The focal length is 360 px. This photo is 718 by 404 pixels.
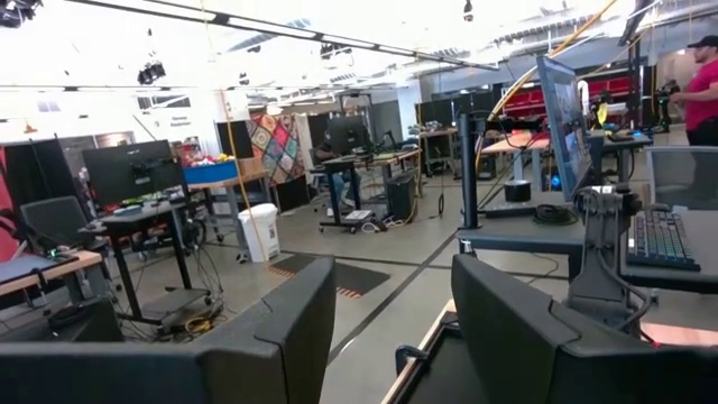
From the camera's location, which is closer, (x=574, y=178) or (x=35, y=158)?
(x=574, y=178)

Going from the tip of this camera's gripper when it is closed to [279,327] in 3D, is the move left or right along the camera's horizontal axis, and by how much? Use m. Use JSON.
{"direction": "left", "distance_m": 0.024}

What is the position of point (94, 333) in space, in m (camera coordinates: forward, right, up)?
(2.062, -1.534, -0.736)

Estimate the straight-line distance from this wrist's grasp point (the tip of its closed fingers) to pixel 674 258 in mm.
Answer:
1213

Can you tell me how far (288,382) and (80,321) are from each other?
262.8 cm

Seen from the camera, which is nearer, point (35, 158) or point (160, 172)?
point (160, 172)

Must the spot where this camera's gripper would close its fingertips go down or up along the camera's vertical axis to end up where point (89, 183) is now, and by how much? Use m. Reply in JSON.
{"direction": "up", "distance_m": 0.184}

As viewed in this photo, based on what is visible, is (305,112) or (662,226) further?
(305,112)

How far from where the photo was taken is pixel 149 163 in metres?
3.002

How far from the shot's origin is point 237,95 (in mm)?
5703

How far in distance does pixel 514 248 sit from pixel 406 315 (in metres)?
1.690

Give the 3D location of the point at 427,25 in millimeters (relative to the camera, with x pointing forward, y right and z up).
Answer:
(5409, 984, 2695)

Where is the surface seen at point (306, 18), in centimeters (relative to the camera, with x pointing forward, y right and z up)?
(444.5, -68.1, 229.8)

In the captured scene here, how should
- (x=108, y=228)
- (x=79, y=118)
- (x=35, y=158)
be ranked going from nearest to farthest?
(x=108, y=228), (x=35, y=158), (x=79, y=118)

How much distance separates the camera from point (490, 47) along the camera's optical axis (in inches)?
217.70

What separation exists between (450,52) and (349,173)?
7.980ft

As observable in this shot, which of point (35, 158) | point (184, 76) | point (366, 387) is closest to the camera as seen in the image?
point (366, 387)

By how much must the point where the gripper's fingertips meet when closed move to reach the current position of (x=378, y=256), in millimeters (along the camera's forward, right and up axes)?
(3882, 170, -539)

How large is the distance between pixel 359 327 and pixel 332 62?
4438mm

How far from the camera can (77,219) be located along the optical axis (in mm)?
3434

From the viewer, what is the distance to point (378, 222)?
5.042 metres

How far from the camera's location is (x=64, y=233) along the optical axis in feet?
10.927

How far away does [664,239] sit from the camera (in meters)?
1.090

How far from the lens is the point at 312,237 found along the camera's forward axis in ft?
16.160

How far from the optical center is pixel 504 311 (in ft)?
0.243

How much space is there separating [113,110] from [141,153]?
8.774 ft

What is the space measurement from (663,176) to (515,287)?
9.983 ft
